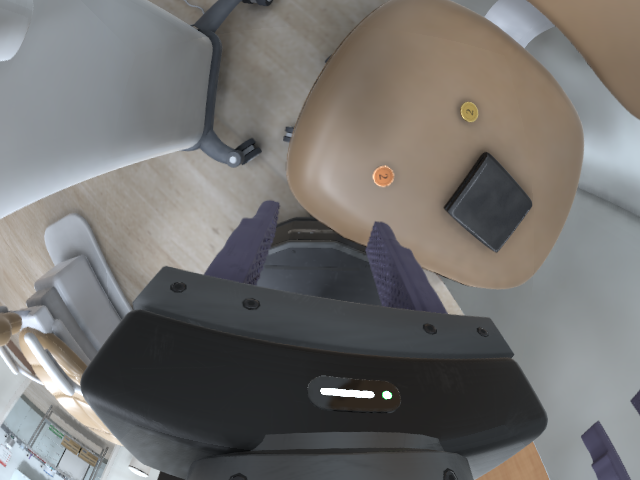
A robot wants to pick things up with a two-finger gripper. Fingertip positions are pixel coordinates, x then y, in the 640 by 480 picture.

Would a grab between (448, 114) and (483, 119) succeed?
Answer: Yes

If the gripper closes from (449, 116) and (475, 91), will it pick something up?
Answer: No

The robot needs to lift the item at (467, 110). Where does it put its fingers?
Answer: [[454, 98], [478, 125]]

